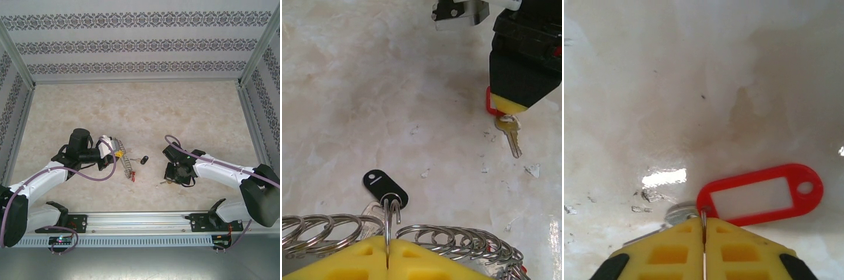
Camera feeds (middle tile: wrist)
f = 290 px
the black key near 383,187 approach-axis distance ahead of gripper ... 14.4 centimetres
